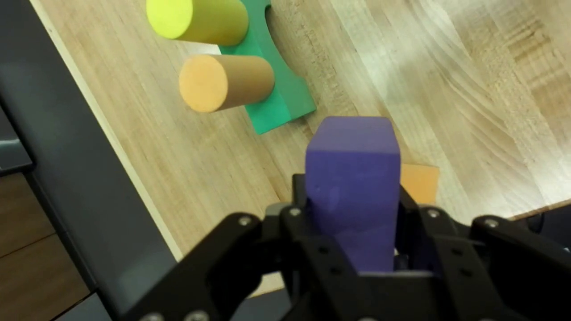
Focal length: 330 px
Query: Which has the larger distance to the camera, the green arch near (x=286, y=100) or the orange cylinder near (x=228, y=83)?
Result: the green arch
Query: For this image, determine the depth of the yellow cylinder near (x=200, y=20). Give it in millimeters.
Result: about 215 millimeters
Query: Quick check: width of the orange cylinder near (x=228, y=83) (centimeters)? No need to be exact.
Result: about 4 centimeters
